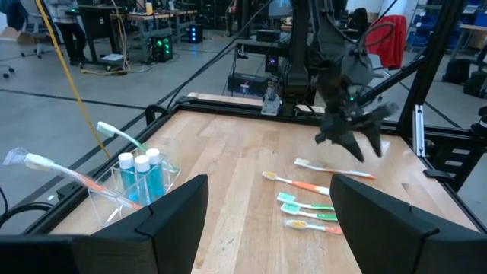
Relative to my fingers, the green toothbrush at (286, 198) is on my right.
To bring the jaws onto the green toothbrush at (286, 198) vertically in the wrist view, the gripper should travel twenty-two centimetres down.
